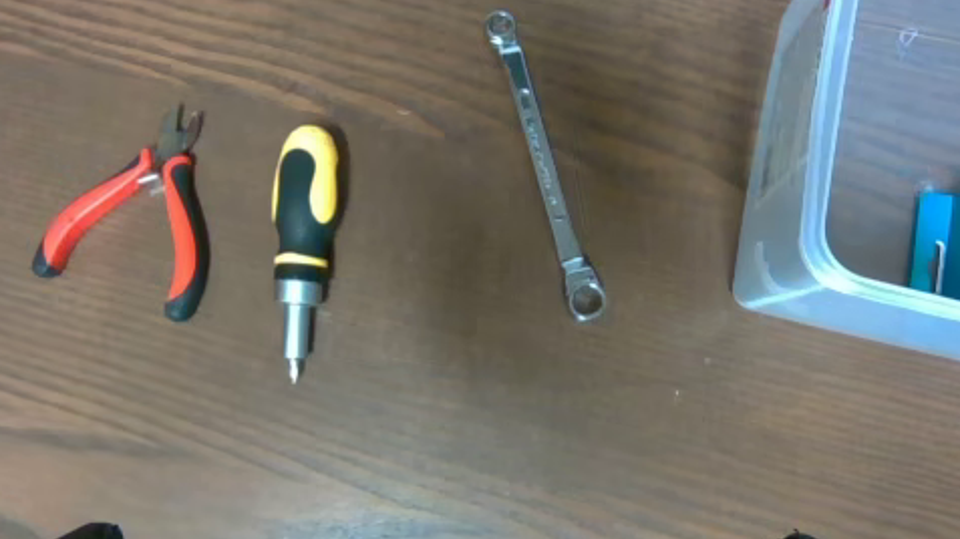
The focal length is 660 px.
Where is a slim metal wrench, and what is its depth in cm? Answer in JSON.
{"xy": [586, 294], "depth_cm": 31.6}
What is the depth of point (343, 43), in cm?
34.0
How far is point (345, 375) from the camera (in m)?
0.314
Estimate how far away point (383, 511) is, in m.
0.305
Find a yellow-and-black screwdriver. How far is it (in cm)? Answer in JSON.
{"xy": [304, 206], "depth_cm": 30.0}
